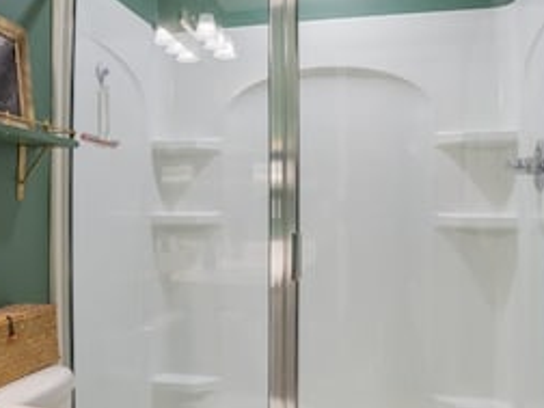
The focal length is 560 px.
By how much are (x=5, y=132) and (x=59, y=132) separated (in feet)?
1.26

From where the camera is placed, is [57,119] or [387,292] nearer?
[57,119]

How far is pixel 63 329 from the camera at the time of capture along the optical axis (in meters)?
1.79

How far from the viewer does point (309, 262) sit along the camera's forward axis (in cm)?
230

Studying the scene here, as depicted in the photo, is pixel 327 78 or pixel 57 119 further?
pixel 327 78

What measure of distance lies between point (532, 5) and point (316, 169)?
0.91m

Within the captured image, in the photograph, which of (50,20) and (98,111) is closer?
(50,20)

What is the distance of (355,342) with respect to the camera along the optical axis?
2.38m

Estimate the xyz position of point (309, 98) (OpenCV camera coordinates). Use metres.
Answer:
(0.13, -0.42, 2.22)

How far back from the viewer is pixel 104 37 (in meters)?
2.07

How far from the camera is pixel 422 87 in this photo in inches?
92.0

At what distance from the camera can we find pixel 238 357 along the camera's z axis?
7.76 ft

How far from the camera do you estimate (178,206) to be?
241 centimetres

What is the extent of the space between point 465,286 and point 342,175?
650 millimetres

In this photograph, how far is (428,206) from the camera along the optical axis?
231cm

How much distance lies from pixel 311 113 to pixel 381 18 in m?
0.48

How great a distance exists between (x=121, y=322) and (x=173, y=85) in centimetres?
104

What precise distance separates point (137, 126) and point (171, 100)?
0.20 meters

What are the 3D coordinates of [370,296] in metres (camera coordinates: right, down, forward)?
(0.39, 0.39, 2.37)

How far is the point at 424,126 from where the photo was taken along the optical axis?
232 centimetres

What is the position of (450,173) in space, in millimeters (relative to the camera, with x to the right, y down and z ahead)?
(684, -117, 2284)
